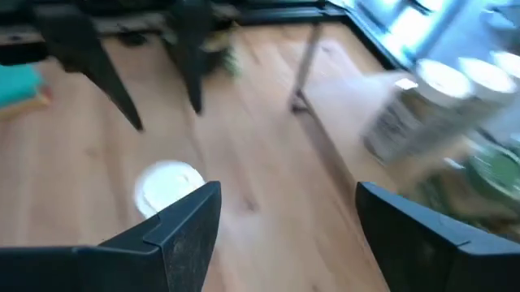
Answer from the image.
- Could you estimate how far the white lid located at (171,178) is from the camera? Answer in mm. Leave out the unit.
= 180
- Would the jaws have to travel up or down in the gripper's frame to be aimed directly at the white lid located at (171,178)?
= down
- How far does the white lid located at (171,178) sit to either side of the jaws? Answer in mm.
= 75 left
